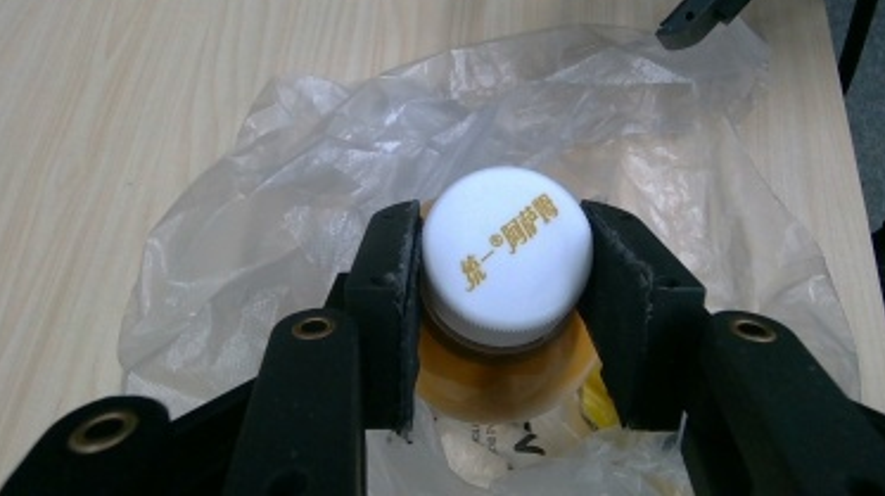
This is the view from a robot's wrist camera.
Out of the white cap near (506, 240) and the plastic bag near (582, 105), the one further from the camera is the plastic bag.
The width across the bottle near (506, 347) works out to 0.027m.
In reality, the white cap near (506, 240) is 0.030m wide.
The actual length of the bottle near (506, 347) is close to 0.052m.
